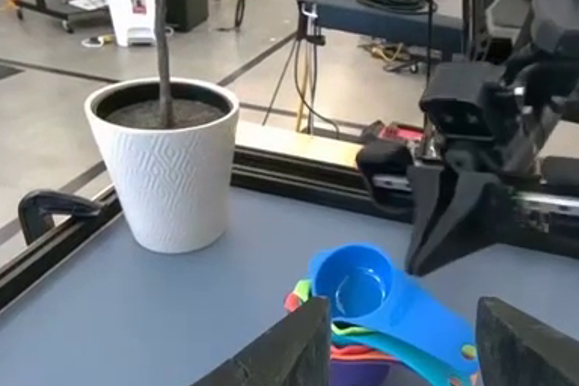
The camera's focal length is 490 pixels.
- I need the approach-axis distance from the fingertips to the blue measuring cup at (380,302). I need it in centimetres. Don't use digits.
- twenty-two centimetres
